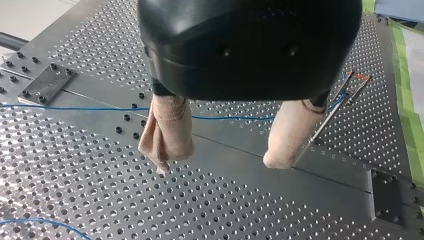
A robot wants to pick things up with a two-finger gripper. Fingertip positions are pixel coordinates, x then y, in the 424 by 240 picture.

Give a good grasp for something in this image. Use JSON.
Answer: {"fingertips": [[334, 84], [365, 92]]}

